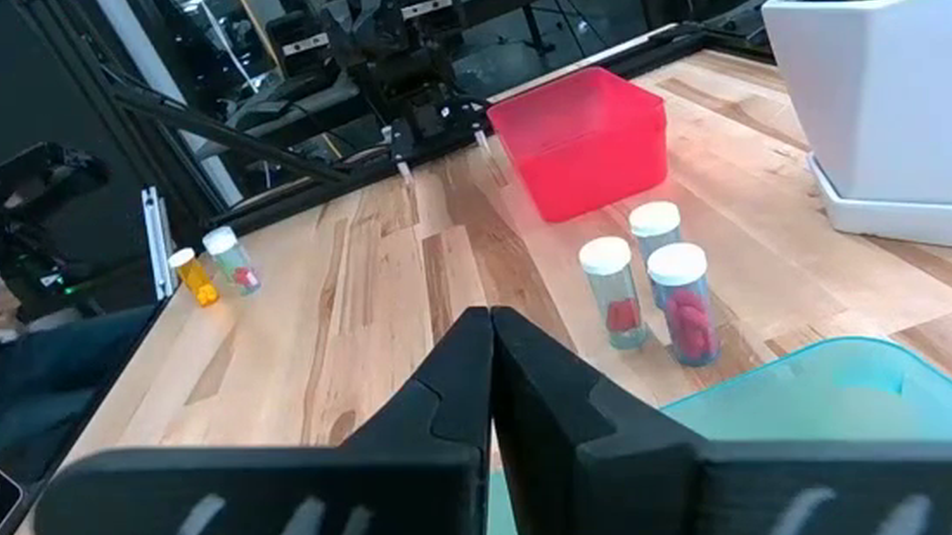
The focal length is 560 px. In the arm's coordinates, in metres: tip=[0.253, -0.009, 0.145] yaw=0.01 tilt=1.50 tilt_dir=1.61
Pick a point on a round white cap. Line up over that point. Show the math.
Round white cap: at (606, 251)
Where the gripper would land: below the picture
Offset right in the picture: about 0.046 m
Offset up in the picture: about 0.178 m
Picture right, in the arm's axes = (cos(yaw), sin(yaw)) = (cos(0.01), sin(0.01)) = (1.000, 0.010)
Picture up, in the arm's axes = (-sin(yaw), cos(yaw)) = (-0.010, 1.000)
Move = offset right * picture right + offset up * picture up = 0.046 * (1.000, 0.010) + 0.178 * (-0.010, 1.000) = (0.044, 0.178) m
Target = tip + move = (0.253, -0.009) + (0.044, 0.178) = (0.297, 0.169) m
Length of the move = sqrt(0.044^2 + 0.178^2) = 0.183 m
Lined up already (within 0.02 m)? 0.183 >= 0.02, so no
